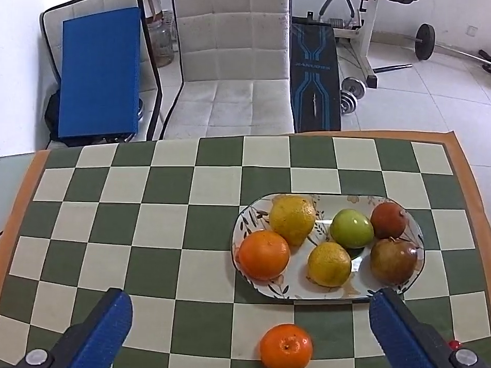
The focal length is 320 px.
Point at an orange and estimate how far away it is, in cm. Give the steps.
Location: (264, 252)
Endpoints: (249, 276), (277, 234)
Size in pixels = sqrt((277 - 249)^2 + (276 - 234)^2) = 50 px
Real size ≈ 6.3 cm
Depth = focal length * real size / size in pixels = 320 * 6.3 / 50 = 40.3 cm
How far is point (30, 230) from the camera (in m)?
0.47
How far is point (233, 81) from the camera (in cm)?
111.6
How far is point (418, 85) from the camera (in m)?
1.79
